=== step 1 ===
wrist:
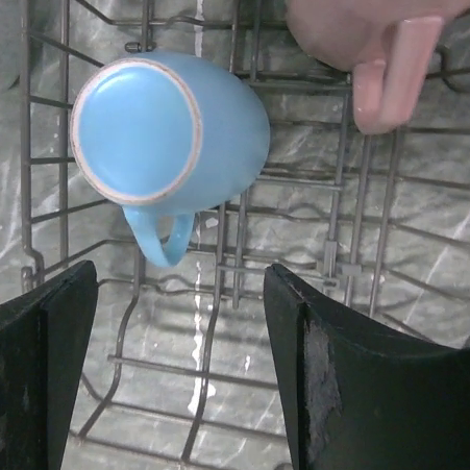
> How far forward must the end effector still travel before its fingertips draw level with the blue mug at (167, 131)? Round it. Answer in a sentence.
The blue mug at (167, 131) lies ahead of the gripper tips, along the gripper axis, by 4 cm.
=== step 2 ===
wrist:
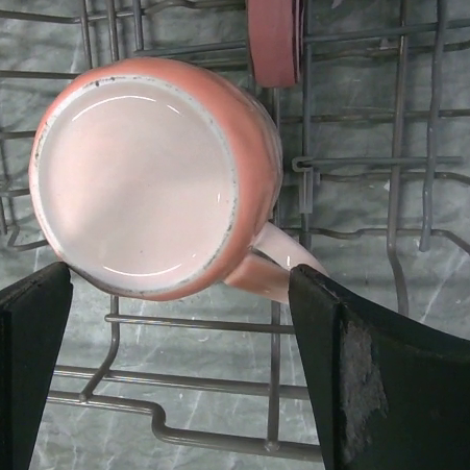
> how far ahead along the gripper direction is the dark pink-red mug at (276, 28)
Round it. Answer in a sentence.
The remaining forward travel before the fingers are even with the dark pink-red mug at (276, 28) is 5 cm.
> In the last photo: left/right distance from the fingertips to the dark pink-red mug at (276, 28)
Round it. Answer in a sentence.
The sideways correction needed to align the end effector with the dark pink-red mug at (276, 28) is 3 cm right.
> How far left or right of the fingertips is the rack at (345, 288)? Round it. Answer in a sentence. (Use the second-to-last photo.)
The side-to-side move that centers the gripper on the rack at (345, 288) is 10 cm right.
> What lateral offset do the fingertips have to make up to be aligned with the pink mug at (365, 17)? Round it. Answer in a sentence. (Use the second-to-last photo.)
Centering the tool tip on the pink mug at (365, 17) calls for a sideways translation of 7 cm right.
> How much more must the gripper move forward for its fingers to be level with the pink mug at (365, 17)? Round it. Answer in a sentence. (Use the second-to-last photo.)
The remaining forward travel before the fingers are even with the pink mug at (365, 17) is 8 cm.
